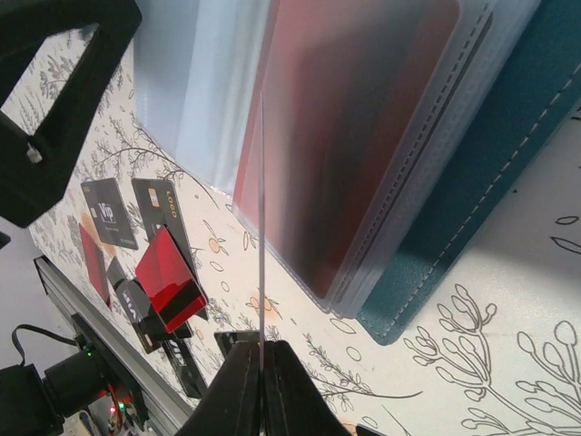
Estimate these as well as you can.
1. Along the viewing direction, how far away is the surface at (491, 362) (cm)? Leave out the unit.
10.8
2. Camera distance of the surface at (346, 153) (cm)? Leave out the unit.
10.3
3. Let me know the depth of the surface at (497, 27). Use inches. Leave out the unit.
2.8
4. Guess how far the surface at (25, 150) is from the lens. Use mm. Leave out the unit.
123
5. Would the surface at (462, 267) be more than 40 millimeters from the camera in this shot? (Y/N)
Y
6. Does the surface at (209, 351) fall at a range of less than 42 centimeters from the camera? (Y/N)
Y
